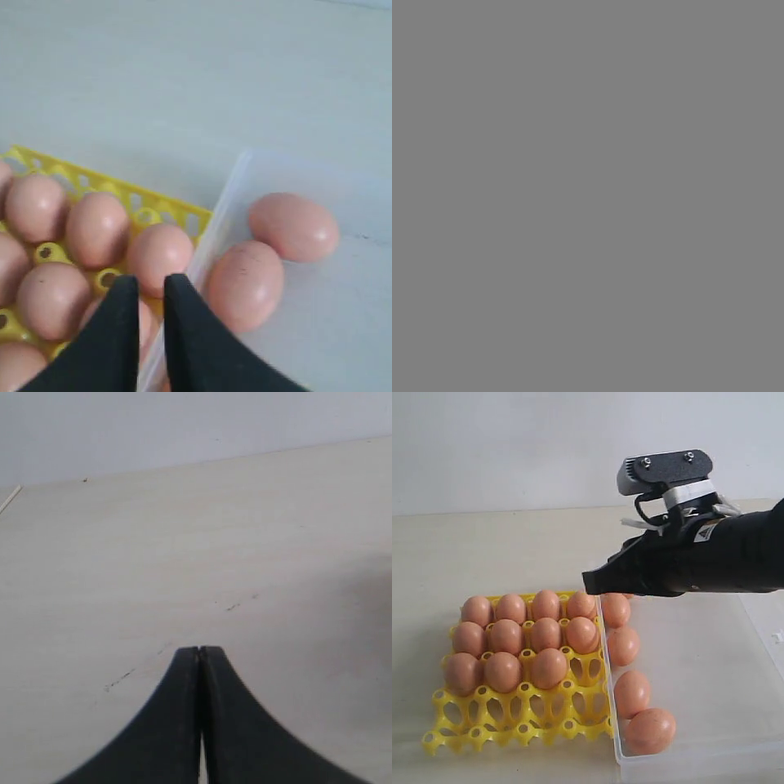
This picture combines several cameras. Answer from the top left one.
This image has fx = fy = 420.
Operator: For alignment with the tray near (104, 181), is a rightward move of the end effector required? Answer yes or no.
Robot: No.
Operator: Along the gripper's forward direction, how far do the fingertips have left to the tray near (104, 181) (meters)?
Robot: 0.194 meters.
